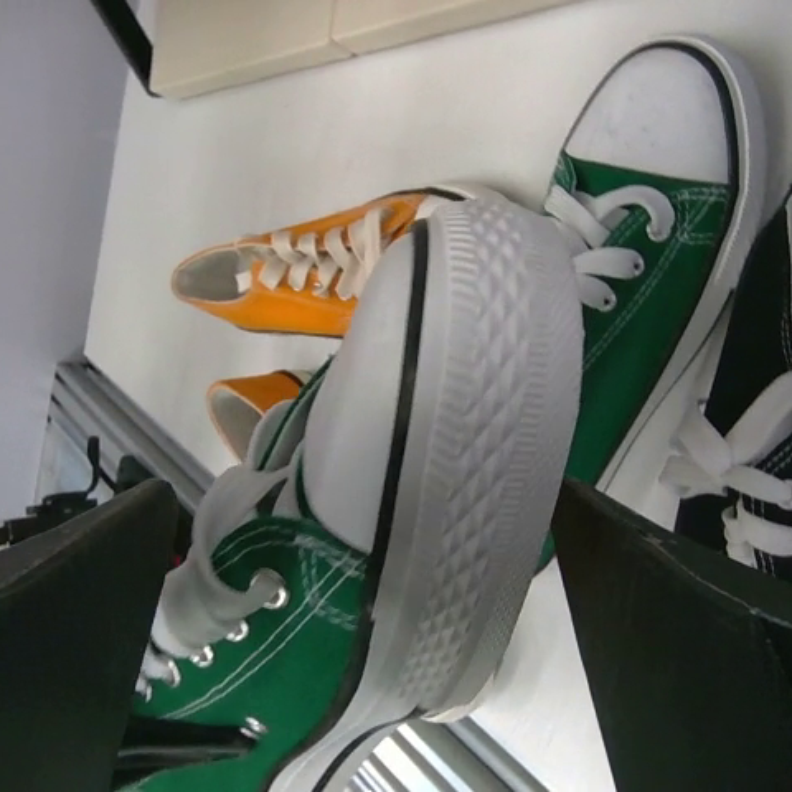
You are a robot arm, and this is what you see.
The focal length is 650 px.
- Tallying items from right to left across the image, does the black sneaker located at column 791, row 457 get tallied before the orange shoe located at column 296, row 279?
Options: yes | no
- yes
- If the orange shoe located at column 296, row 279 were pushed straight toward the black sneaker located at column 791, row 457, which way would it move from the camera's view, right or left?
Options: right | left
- right
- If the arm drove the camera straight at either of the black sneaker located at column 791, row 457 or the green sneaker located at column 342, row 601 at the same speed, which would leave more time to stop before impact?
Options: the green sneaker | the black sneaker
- the black sneaker
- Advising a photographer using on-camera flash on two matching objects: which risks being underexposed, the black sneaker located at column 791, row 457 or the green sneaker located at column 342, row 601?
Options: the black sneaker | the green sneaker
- the black sneaker
